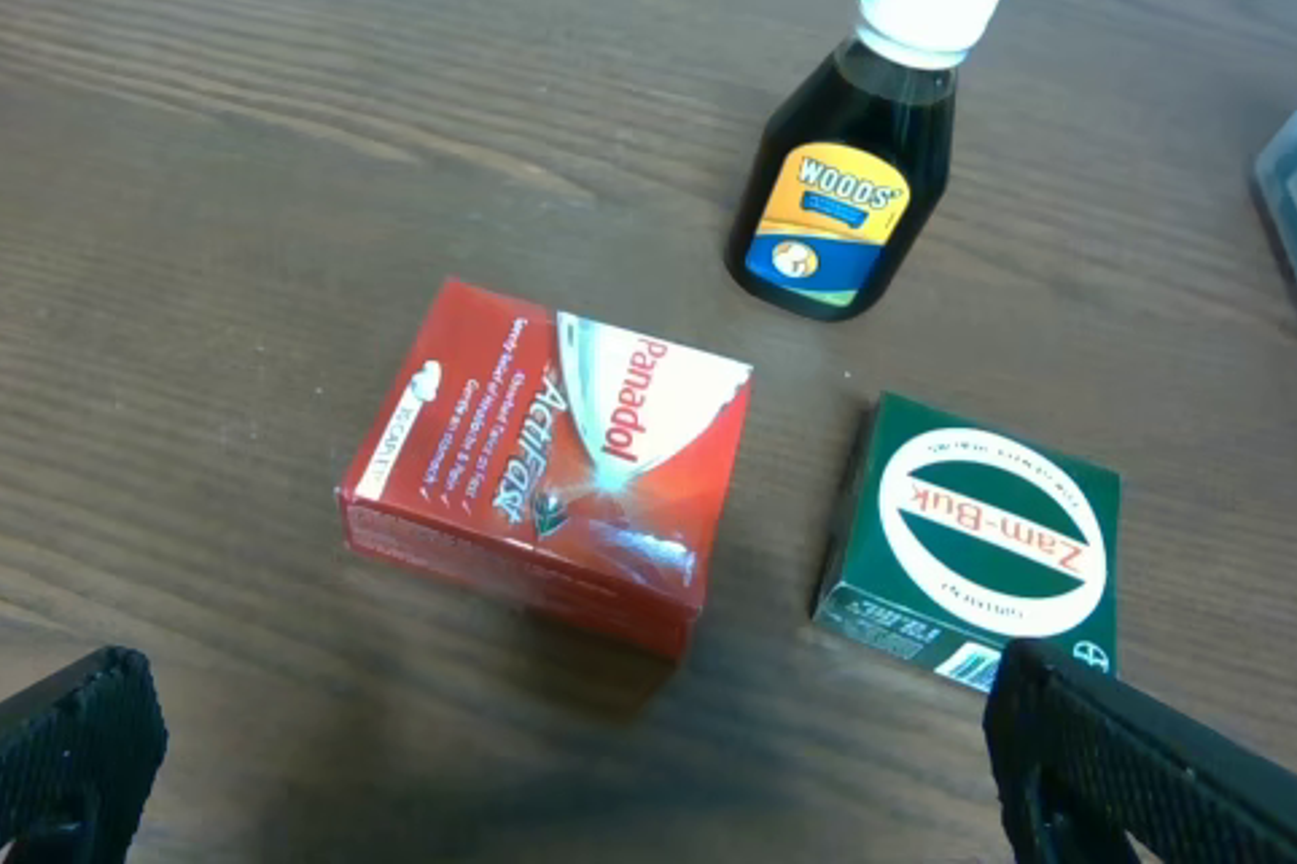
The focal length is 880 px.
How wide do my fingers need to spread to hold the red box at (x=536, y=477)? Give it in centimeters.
around 8.2 cm
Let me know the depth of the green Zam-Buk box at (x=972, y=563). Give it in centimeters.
around 20.7 cm
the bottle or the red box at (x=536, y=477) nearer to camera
the red box
